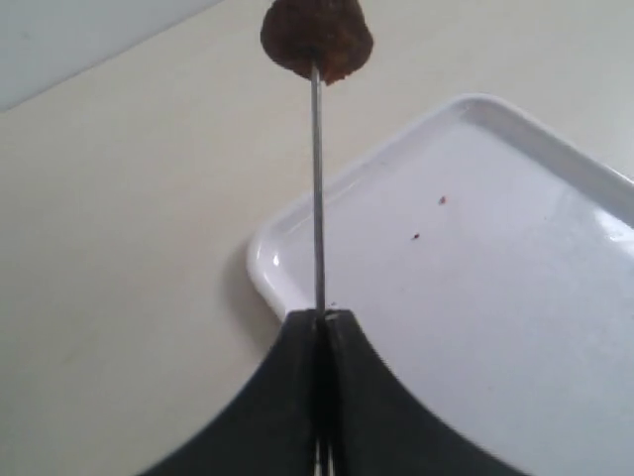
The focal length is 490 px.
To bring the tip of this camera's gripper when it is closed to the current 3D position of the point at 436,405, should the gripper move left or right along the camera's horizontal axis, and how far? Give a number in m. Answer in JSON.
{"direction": "right", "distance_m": 0.053}

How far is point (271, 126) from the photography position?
335mm

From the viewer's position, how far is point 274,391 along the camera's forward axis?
0.080 m

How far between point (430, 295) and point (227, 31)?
0.279 meters

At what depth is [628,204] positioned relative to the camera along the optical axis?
0.883 feet

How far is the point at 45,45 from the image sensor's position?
35.7 cm

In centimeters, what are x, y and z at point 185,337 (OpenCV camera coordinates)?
(-6.6, 6.3, 25.2)

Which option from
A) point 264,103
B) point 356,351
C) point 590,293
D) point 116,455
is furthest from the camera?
point 264,103

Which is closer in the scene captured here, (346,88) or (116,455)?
(116,455)

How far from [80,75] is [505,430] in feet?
1.233

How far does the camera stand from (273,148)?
1.061 ft

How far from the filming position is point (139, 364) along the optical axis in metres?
0.247

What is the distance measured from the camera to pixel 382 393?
0.079 metres

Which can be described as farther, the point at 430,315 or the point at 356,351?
the point at 430,315

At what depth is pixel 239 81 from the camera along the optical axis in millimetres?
365

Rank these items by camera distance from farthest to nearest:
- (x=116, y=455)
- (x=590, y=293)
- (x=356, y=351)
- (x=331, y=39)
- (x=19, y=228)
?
(x=19, y=228)
(x=590, y=293)
(x=116, y=455)
(x=331, y=39)
(x=356, y=351)

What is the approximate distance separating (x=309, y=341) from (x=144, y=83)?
0.329 meters

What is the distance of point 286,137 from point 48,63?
194 millimetres

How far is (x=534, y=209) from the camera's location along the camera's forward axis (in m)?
0.274

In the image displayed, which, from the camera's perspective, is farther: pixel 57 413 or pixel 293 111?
pixel 293 111

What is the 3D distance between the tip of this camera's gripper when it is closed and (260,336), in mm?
135

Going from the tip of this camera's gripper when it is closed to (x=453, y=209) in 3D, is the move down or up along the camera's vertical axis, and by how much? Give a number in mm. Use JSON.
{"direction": "up", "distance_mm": 35}

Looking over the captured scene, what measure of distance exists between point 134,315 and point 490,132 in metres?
0.238

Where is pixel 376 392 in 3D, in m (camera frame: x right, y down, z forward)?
(0.010, 0.029, 0.080)

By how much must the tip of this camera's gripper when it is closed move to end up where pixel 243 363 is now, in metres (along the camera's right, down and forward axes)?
(-0.037, 0.041, 0.122)

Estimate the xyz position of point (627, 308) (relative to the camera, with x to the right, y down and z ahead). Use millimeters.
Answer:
(151, 45, 237)

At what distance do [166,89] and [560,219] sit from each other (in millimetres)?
281
